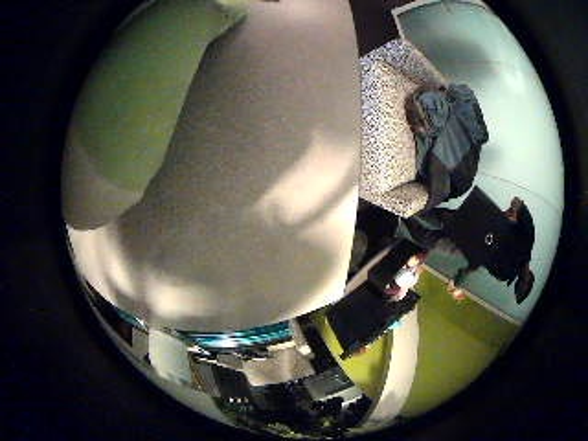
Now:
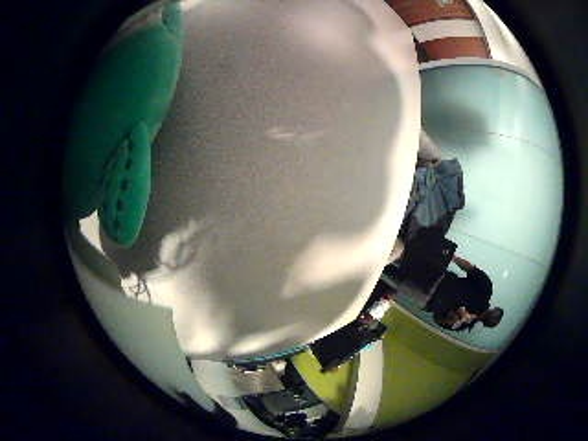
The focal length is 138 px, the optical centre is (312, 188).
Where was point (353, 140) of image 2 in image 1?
out of view
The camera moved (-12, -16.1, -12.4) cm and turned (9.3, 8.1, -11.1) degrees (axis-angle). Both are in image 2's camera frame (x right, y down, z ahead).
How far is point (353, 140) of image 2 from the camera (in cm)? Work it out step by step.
Same point in image 1: out of view, so can't triangulate
Estimated depth ≈ 12.6 cm
